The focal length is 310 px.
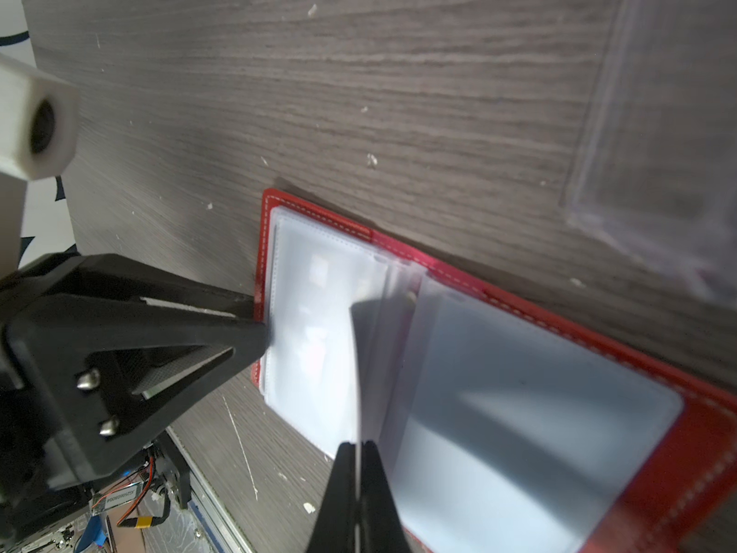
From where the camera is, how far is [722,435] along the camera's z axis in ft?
0.21

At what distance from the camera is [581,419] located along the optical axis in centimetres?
7.9

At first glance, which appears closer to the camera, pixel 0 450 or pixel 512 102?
pixel 512 102

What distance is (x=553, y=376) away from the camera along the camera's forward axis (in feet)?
0.27

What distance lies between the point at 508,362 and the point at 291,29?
0.424 ft

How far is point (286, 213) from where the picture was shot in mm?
132

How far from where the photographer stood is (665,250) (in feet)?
0.21

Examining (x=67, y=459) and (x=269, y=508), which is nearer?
(x=67, y=459)

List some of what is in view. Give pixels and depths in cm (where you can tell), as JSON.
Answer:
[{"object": "pink card", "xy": [357, 383], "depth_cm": 11.3}, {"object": "holder", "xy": [714, 469], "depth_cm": 6.7}, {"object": "clear box", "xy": [681, 191]}]

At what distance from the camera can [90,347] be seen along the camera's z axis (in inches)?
4.06

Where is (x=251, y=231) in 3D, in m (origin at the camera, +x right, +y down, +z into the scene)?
(-0.060, -0.021, 0.157)

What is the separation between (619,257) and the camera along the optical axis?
0.230 ft

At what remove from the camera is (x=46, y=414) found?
102mm

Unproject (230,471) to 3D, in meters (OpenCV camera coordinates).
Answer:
(-0.114, 0.150, 0.252)

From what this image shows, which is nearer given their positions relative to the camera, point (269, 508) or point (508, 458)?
point (508, 458)

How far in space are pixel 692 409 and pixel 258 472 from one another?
236 mm

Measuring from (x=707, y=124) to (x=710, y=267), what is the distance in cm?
2.5

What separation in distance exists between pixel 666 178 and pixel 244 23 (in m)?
0.15
